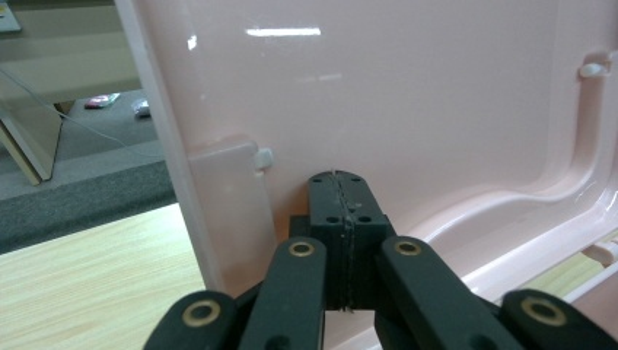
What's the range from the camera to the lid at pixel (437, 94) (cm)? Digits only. 15.5
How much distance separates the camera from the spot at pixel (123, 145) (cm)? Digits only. 155.4
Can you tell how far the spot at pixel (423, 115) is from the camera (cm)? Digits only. 15.4
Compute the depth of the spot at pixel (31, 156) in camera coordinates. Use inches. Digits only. 50.1
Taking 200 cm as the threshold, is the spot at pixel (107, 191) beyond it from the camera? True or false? false
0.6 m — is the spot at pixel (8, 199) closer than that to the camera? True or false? false
